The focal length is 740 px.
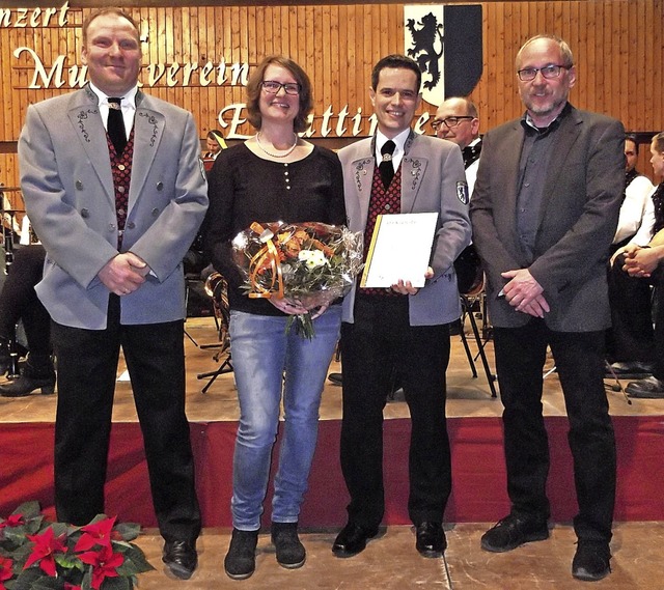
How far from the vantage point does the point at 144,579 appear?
2496 millimetres

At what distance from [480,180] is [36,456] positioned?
6.85 feet

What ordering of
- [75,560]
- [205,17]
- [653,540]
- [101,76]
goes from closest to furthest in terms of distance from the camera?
[75,560]
[101,76]
[653,540]
[205,17]

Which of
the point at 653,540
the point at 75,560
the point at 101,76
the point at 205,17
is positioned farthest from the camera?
the point at 205,17

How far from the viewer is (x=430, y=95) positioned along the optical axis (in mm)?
10469

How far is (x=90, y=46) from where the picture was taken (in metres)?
2.32

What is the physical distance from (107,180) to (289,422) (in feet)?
3.26

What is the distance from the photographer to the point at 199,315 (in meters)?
8.44

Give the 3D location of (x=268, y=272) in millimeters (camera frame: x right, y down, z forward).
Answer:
(-199, -71, 2301)

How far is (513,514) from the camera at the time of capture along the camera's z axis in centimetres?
272

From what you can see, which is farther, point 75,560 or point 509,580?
point 509,580

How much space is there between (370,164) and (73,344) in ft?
3.85

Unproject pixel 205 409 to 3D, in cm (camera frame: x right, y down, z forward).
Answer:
(-60, 54, 349)

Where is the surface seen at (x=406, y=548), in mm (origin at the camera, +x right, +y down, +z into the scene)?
(274, 936, 2723)

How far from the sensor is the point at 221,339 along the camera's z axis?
18.0 feet

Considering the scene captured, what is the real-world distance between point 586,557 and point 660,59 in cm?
994

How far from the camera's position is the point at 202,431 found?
307 cm

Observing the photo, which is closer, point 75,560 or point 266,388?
point 75,560

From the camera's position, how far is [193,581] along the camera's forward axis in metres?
2.48

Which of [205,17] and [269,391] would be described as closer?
[269,391]

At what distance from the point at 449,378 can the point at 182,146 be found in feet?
7.74

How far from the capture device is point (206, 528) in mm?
2965

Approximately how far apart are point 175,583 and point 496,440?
140 cm
